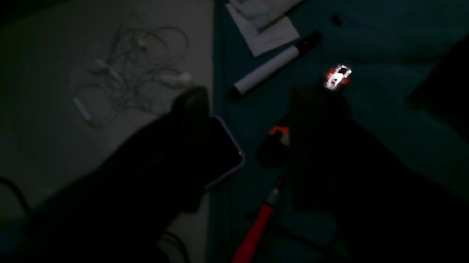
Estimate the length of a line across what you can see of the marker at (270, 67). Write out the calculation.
Physical size ≈ 14.4 cm
Opposite edges: (231, 94), (320, 35)
Apparent size = sqrt((320 - 231)^2 + (94 - 35)^2) = 107 px
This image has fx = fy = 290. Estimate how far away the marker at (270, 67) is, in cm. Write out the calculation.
Distance from the camera = focal length * physical size / apparent size = 290 * 14.4 / 107 = 39.0 cm
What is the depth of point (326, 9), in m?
0.405
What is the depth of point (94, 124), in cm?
35.2
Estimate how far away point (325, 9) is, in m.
0.405
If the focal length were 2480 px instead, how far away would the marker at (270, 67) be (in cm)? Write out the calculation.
Distance from the camera = focal length * physical size / apparent size = 2480 * 14.4 / 107 = 333.8 cm
